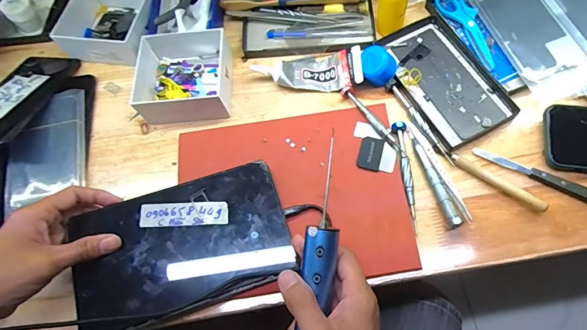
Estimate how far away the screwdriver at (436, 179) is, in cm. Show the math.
Edge pixels: (409, 126), (454, 228)
True span across the line of sight ≈ 12.4 cm
Span in the image = √((454 - 409)² + (228 - 126)²) = 111 px
Focal length ≈ 370 px
Distance from the camera = focal length × true span / span in the image = 370 × 12.4 / 111 = 41.3 cm
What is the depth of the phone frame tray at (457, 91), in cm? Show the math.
Edge pixels: (401, 29), (486, 133)
True span across the line of sight ≈ 17.1 cm
Span in the image = √((486 - 401)² + (133 - 29)²) = 134 px
Distance from the camera = focal length × true span / span in the image = 370 × 17.1 / 134 = 47.2 cm
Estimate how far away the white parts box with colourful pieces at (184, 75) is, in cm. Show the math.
Edge pixels: (133, 82), (232, 82)
True span across the line of sight ≈ 12.5 cm
Span in the image = 232 - 133 = 99 px
Distance from the camera = focal length × true span / span in the image = 370 × 12.5 / 99 = 46.7 cm
